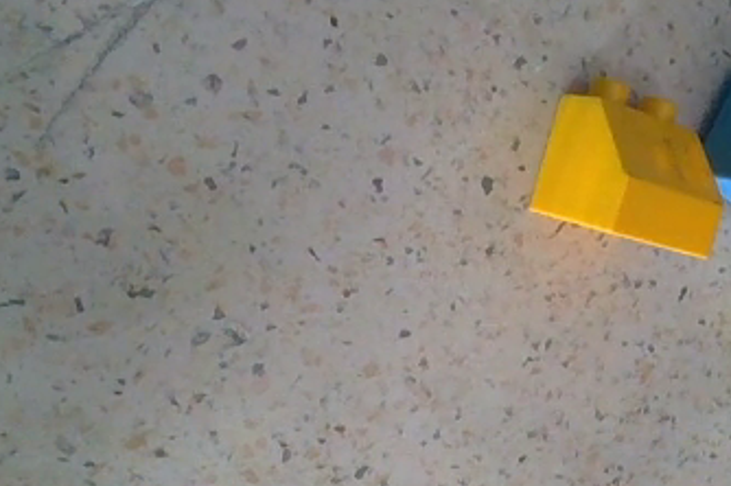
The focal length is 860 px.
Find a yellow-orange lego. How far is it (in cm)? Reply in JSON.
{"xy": [629, 176], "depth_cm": 18.0}
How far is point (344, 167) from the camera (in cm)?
18.3
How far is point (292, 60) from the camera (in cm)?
17.2
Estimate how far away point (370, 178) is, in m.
0.187
